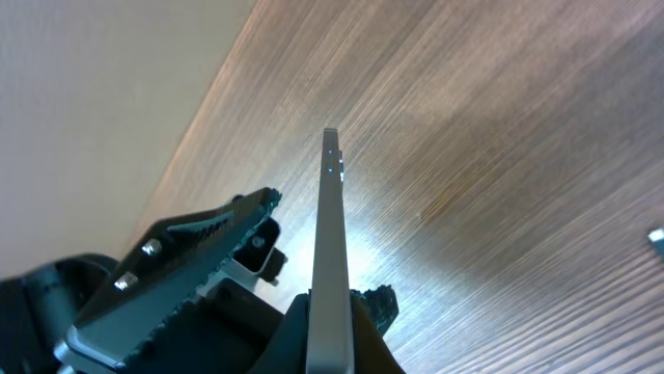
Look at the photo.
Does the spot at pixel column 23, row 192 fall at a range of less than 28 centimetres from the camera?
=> No
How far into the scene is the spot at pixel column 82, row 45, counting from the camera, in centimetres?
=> Depth: 39.4 centimetres.
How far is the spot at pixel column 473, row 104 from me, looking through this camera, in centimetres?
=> It's roughly 32.3 centimetres from the lens.
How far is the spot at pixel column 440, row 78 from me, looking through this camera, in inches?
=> Around 13.4 inches.
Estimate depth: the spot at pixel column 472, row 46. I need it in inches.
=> About 12.7 inches.
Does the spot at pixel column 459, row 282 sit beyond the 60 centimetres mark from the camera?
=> No
